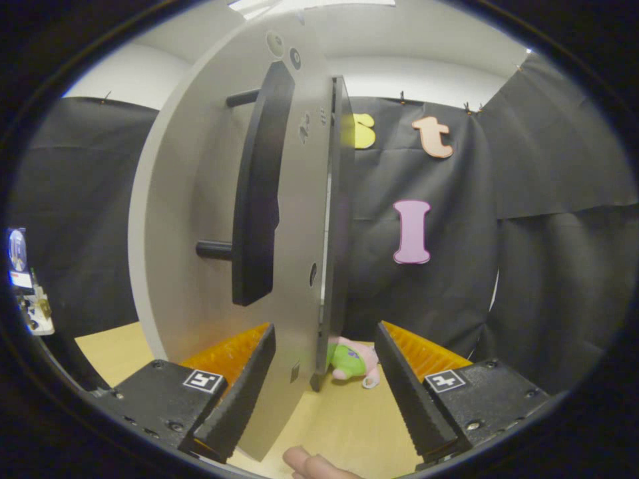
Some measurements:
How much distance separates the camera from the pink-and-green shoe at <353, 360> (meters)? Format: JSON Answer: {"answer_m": 0.498}
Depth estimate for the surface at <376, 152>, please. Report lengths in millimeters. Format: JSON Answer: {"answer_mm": 917}
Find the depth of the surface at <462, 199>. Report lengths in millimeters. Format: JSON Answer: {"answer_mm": 836}
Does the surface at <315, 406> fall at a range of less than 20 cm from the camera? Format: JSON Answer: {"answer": false}
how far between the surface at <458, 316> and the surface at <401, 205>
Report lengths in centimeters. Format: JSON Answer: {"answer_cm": 67.1}
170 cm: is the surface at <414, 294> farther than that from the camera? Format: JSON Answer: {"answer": false}
